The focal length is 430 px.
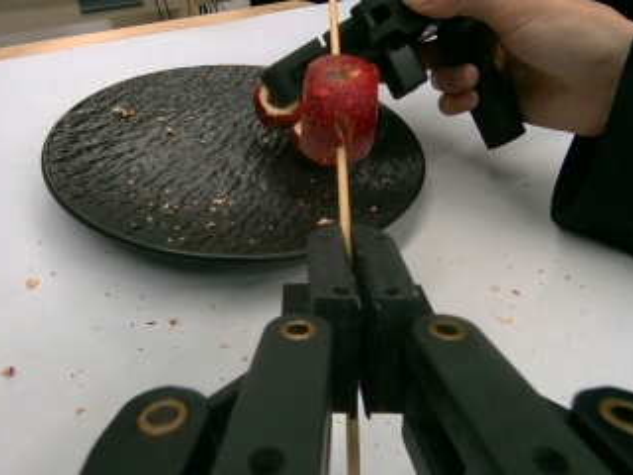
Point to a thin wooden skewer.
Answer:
[343, 187]

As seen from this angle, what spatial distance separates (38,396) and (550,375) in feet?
0.63

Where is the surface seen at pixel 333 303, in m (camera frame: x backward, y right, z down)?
(-0.078, 0.003, 0.012)

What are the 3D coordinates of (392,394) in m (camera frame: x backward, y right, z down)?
(-0.079, 0.014, 0.029)

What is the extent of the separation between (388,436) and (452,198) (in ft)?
0.51

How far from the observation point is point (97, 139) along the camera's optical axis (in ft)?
0.78

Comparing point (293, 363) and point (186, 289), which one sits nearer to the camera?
point (293, 363)

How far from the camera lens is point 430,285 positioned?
204 mm

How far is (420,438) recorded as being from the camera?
72 millimetres

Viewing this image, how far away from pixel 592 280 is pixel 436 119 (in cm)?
17.3

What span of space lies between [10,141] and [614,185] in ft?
1.12

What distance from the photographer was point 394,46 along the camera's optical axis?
0.758ft

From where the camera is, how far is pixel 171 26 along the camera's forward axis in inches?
17.71

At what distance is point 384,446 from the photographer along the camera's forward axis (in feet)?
0.47

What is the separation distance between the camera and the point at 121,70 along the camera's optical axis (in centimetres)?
35.1

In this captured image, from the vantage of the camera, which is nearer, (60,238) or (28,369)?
(28,369)

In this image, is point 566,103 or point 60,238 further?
point 566,103

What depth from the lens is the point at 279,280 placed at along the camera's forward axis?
0.20 meters
